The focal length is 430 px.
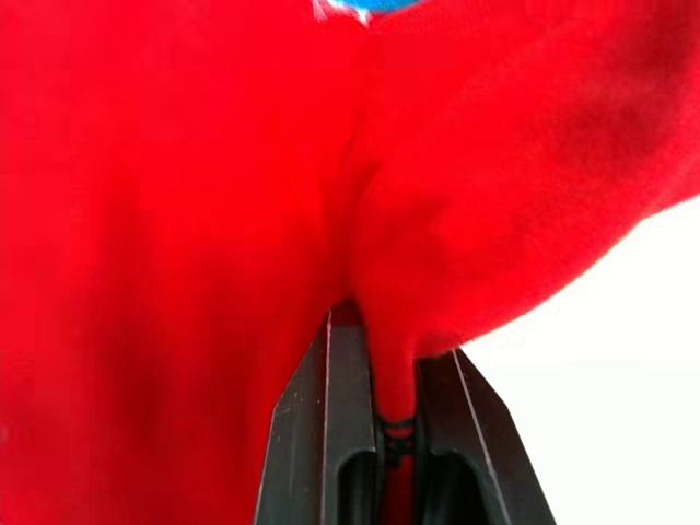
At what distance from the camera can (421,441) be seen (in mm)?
61

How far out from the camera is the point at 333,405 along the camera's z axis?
0.201 ft

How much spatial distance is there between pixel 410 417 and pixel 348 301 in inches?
0.80

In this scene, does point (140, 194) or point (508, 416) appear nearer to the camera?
point (508, 416)

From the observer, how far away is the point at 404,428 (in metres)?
0.06

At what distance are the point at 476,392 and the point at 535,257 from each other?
0.02 m

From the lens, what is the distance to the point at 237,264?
10.5 cm

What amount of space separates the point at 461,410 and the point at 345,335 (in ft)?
0.07

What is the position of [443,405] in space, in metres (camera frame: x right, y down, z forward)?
(0.014, 0.021, 0.062)

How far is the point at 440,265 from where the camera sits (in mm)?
65

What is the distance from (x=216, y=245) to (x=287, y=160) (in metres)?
0.03

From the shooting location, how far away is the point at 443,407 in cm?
6.2

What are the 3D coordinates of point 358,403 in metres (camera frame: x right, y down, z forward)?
(0.001, 0.021, 0.061)

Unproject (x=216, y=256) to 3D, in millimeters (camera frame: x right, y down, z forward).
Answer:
(-33, -1, 106)

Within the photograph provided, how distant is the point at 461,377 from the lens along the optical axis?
66 millimetres

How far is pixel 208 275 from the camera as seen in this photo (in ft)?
0.34

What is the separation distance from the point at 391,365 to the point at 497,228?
26 mm

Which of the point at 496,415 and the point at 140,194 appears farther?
the point at 140,194

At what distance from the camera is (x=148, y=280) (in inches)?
4.18

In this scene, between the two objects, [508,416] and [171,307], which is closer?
[508,416]
